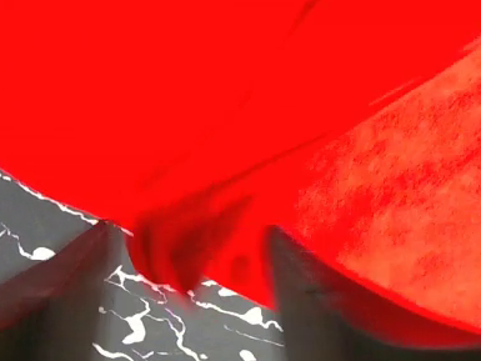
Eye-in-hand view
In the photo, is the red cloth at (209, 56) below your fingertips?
no
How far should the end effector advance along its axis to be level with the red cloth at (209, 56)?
~1.4 inches
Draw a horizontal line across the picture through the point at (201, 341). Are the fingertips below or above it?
above
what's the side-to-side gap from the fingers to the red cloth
right by 0.2 inches
